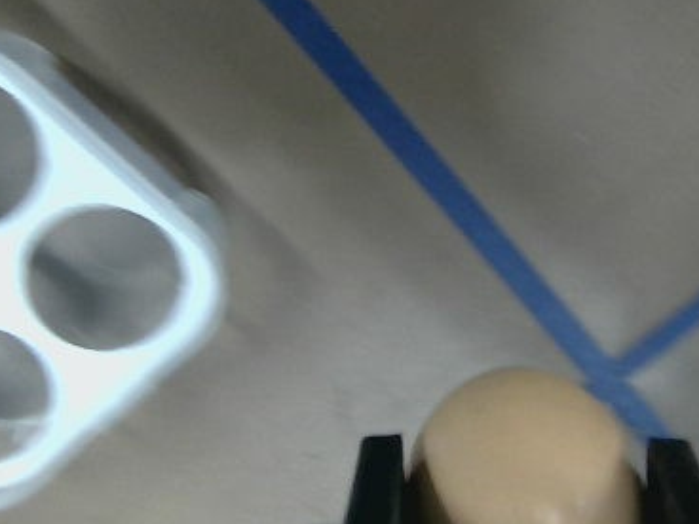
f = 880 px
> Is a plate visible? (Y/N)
N.
> Give a pixel on a smooth tan egg, and its distance along the optical axis in centimetres.
(523,507), 13.1cm
> Camera-to-spot at pixel (88,325) range?
Approx. 26.2cm.
